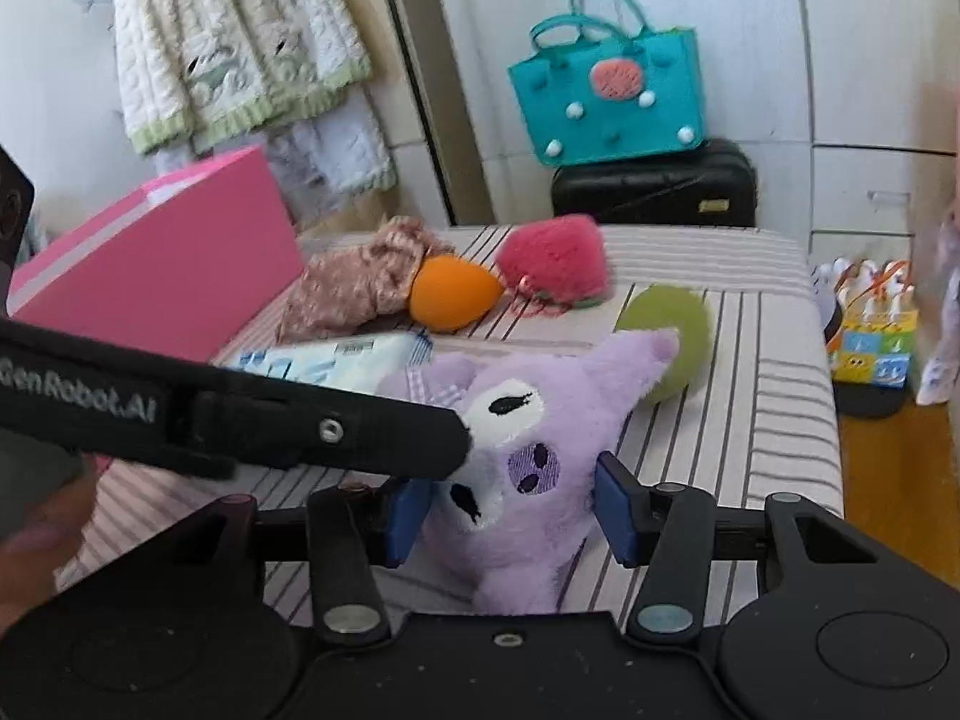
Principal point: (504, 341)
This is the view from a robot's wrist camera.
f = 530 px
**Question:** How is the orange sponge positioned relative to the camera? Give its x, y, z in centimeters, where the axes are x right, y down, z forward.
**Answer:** (-2.8, -2.9, 27.3)

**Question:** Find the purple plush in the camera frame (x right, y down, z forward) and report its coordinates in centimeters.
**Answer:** (0.0, 4.8, 14.0)

